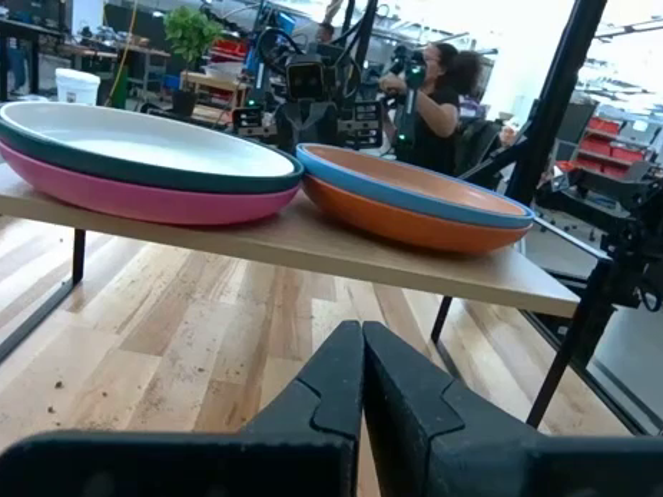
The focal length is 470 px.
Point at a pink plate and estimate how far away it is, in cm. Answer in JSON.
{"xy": [131, 201], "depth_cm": 24.3}
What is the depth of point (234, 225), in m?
0.29
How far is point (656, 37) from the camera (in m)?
3.62
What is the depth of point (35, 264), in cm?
49.4
